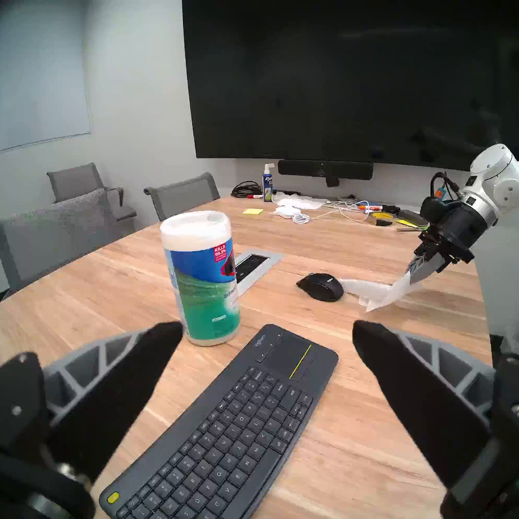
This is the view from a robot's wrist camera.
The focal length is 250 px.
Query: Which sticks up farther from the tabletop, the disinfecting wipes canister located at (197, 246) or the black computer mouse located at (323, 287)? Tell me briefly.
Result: The disinfecting wipes canister is taller.
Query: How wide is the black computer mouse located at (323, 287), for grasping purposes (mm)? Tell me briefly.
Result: I'd say 82 mm.
